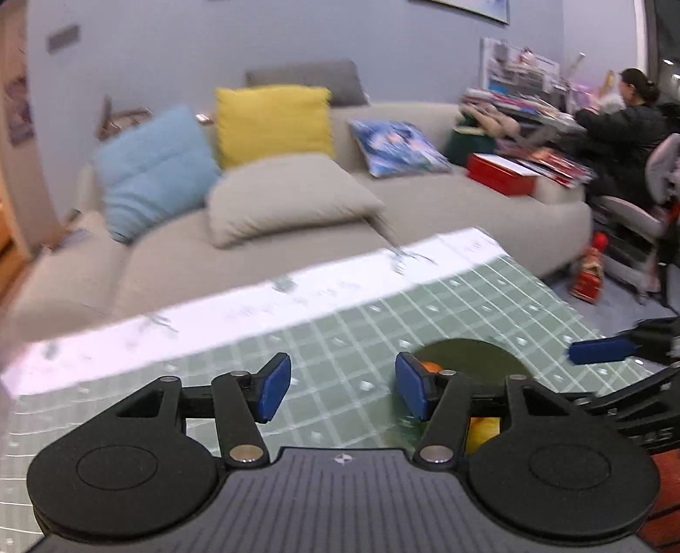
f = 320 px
> If I'm looking through this camera, how far away is the red box in centimeters? Format: JSON
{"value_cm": 102.7}
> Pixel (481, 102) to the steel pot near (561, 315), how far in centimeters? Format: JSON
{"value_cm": null}
> Which is the more distant of pixel (255, 82) and the bowl? Format: JSON
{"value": "pixel (255, 82)"}
> How much distance separates the camera from pixel (555, 142) in centimeters? Format: JSON
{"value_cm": 127.7}
